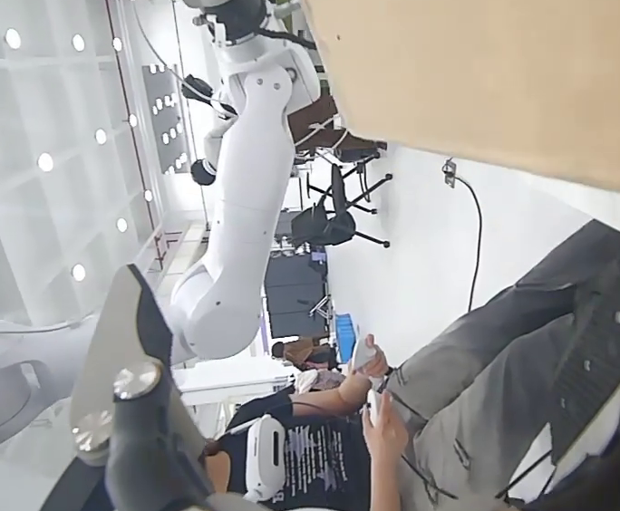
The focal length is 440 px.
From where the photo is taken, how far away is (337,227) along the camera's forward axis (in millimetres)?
3226

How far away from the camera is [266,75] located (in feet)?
1.531

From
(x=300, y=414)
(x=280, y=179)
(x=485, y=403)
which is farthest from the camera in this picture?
(x=300, y=414)

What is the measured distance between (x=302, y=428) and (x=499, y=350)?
50.1 cm

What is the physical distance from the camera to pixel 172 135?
6697 mm

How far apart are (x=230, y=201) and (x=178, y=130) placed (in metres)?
6.697

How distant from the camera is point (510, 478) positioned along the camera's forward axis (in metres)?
0.760

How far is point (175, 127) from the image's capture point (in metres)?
6.658

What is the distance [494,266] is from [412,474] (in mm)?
1048

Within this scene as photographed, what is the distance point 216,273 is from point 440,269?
6.480 ft

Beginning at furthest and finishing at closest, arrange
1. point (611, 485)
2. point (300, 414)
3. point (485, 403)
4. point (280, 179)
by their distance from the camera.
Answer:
point (300, 414) > point (485, 403) > point (280, 179) > point (611, 485)

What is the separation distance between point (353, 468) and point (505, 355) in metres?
0.434

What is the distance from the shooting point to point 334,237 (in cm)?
330.9

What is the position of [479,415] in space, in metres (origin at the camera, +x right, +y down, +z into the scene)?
(0.308, 0.298, 0.769)

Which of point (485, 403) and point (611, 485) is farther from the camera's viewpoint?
point (485, 403)

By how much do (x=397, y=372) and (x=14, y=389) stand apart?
0.772 metres

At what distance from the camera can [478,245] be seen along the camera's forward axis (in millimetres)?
1808

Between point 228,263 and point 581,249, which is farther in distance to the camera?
point 581,249

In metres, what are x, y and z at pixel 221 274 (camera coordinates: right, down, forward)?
(-0.105, 0.022, 0.525)

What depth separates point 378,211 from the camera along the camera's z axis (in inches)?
146.08

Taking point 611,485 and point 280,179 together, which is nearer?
point 611,485

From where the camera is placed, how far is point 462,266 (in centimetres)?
199.6

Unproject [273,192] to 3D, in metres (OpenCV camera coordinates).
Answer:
(-0.044, -0.072, 0.503)
